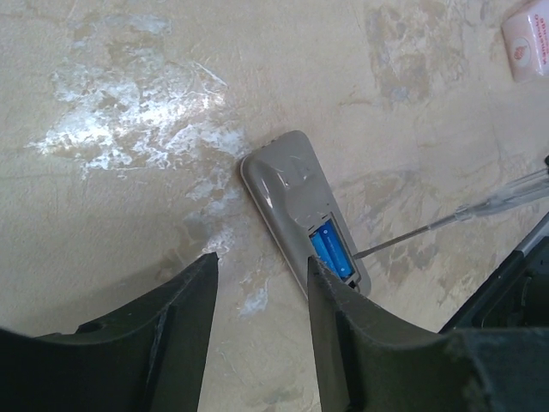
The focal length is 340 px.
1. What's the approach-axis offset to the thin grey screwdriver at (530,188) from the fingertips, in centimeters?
2.4
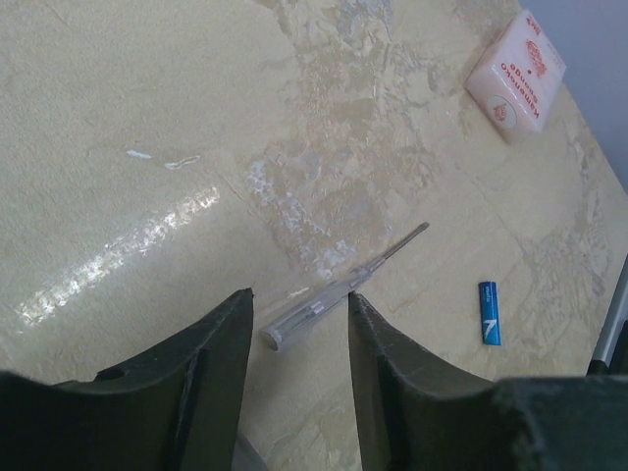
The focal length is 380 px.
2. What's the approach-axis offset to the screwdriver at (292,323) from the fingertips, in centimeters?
1.5
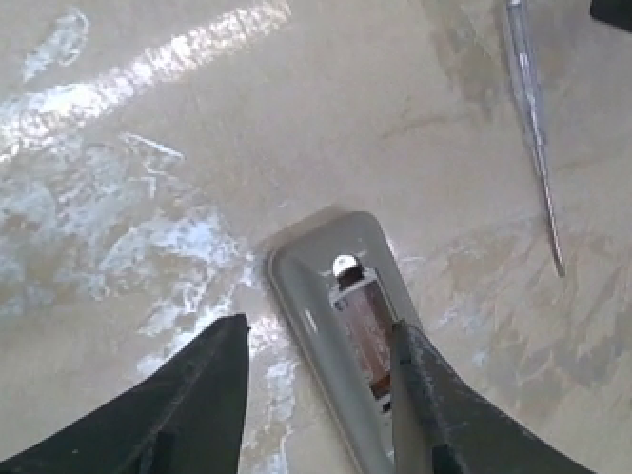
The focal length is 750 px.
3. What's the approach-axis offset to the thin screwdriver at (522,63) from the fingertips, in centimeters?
21.3
